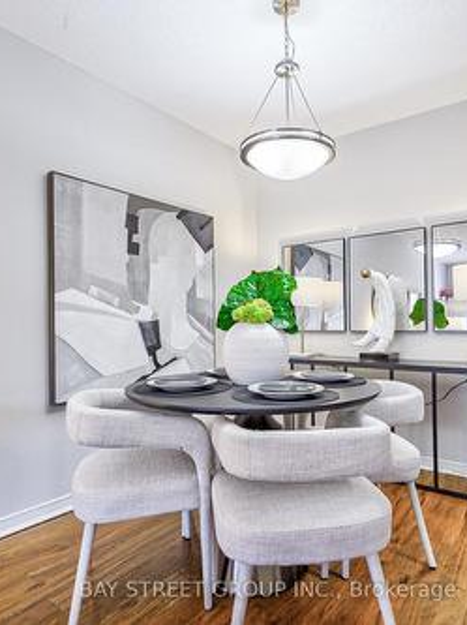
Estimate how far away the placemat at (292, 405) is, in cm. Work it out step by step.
Edge pixels: (232, 399), (337, 403)
Physical size ≈ 34.1 cm
Size in the image = √((337 − 232)² + (403 − 399)²) = 105 px
Focal length ≈ 410 px
Depth = focal length × physical size ÷ size in the image = 410 × 34.1 ÷ 105 = 133.2 cm
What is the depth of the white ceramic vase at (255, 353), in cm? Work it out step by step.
Edge pixels: (221, 353), (288, 353)
Physical size ≈ 27.1 cm
Size in the image = 288 − 221 = 67 px
Depth = focal length × physical size ÷ size in the image = 410 × 27.1 ÷ 67 = 165.8 cm
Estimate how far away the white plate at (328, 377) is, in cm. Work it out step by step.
Edge pixels: (292, 376), (356, 376)
Physical size ≈ 27.5 cm
Size in the image = 356 − 292 = 64 px
Depth = focal length × physical size ÷ size in the image = 410 × 27.5 ÷ 64 = 176.2 cm
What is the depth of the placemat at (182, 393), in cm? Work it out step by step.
Edge pixels: (132, 389), (230, 388)
Physical size ≈ 37.0 cm
Size in the image = √((230 − 132)² + (389 − 388)²) = 98 px
Depth = focal length × physical size ÷ size in the image = 410 × 37.0 ÷ 98 = 154.8 cm
